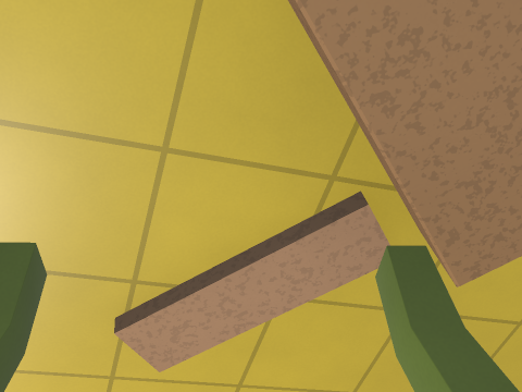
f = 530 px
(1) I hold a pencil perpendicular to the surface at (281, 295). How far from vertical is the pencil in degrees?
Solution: 0
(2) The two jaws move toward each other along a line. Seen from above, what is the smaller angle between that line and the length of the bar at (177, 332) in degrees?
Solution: 31
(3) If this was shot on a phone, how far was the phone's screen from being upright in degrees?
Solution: 53
